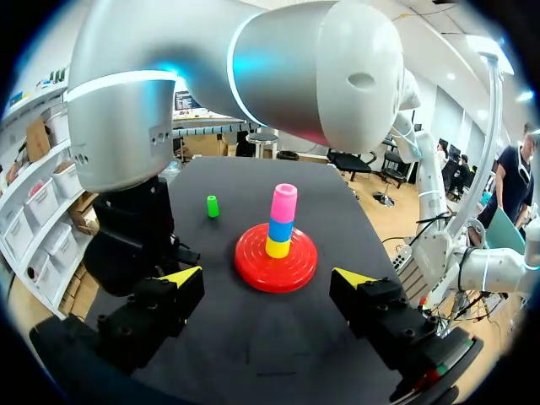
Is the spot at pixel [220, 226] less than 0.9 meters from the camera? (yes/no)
yes

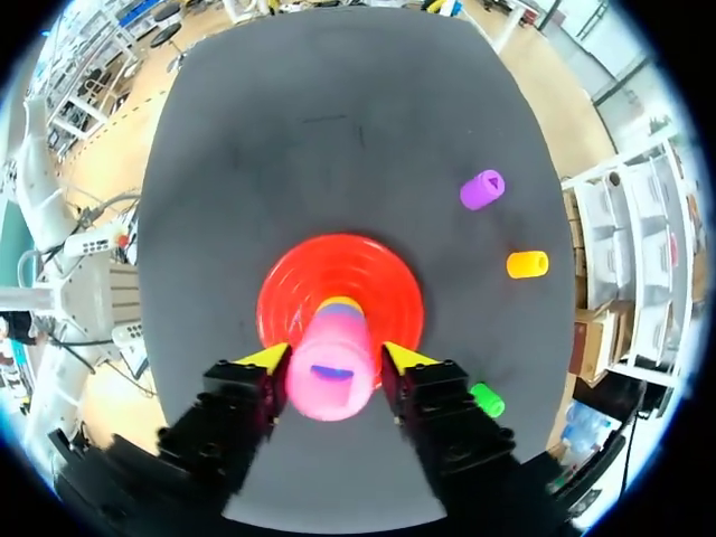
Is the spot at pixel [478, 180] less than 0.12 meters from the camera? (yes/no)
no

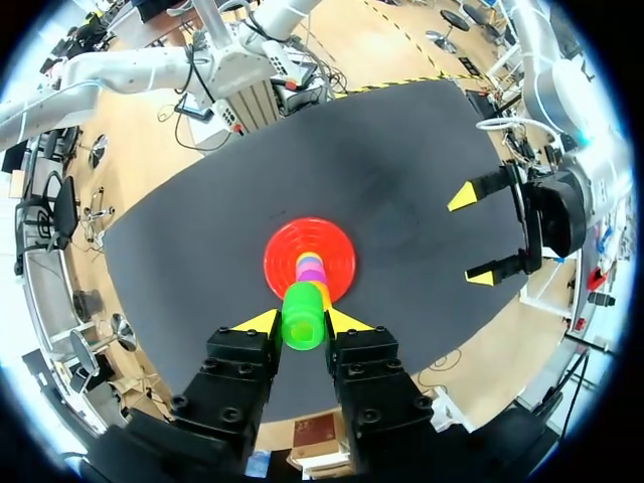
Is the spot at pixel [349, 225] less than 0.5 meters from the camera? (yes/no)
yes

